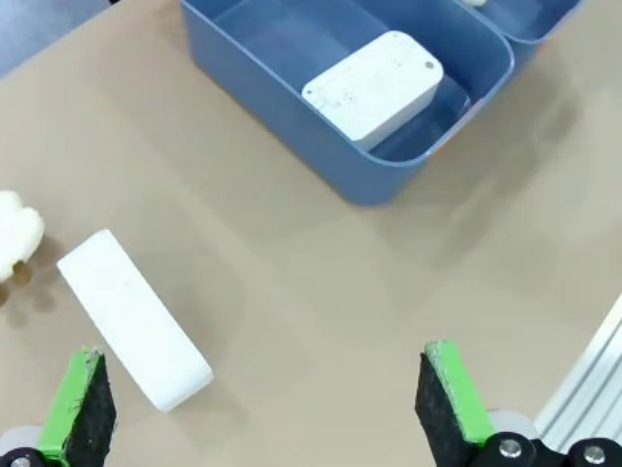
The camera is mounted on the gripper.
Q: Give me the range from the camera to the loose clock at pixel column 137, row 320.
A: 36.7cm.
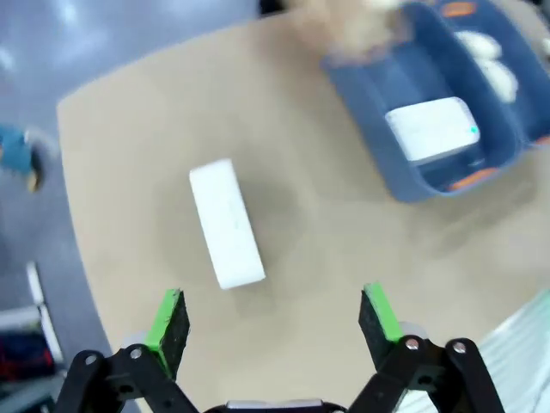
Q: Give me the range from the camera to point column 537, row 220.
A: 40.2cm.
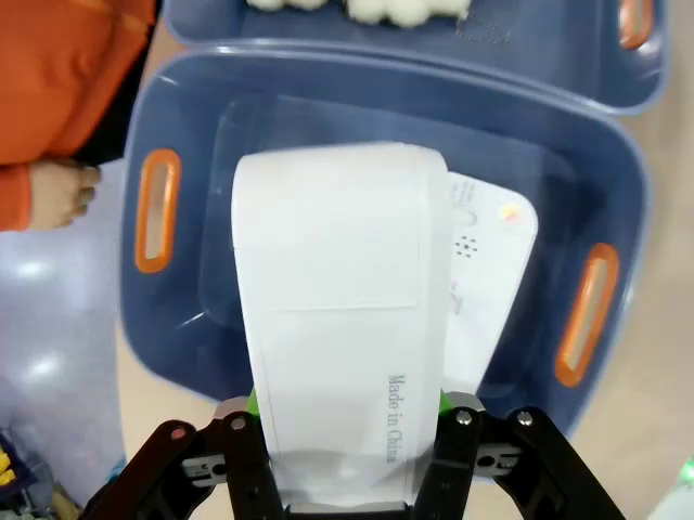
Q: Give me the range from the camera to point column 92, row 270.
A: 143.1cm.
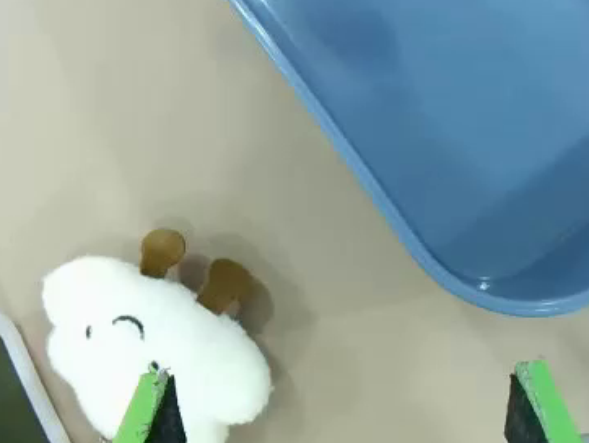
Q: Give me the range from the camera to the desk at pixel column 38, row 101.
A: 28.4cm.
